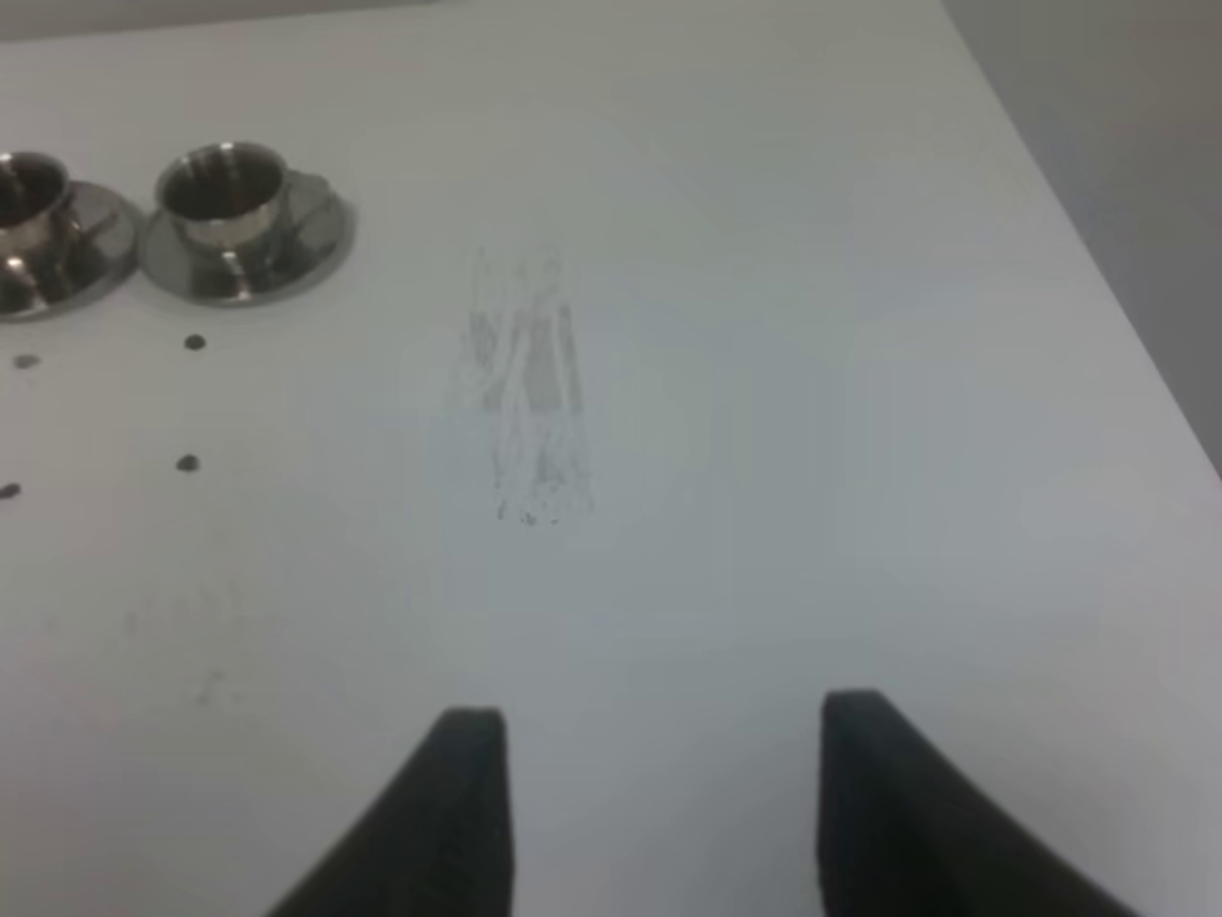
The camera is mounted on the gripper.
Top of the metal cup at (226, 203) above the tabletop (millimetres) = 39
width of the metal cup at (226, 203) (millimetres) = 53
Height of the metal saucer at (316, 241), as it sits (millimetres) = 23
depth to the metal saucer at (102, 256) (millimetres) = 528
